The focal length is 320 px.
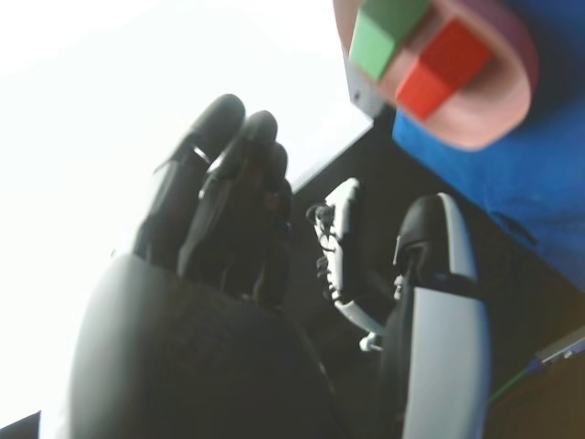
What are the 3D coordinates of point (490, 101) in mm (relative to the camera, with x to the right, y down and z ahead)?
(127, -98, 203)

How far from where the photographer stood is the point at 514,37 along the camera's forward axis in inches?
5.57

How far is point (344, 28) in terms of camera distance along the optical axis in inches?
9.76

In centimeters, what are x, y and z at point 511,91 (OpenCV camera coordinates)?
(12.2, -9.1, 17.6)

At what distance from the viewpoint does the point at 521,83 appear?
16.1 cm

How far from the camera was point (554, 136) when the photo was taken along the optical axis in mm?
201

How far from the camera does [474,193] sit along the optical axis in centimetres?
39.1

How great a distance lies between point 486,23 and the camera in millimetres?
139

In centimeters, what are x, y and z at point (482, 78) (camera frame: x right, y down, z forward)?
(12.0, -11.2, 20.1)

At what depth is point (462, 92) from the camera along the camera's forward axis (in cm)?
22.7

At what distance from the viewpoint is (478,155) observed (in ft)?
0.99

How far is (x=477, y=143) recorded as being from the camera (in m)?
0.22
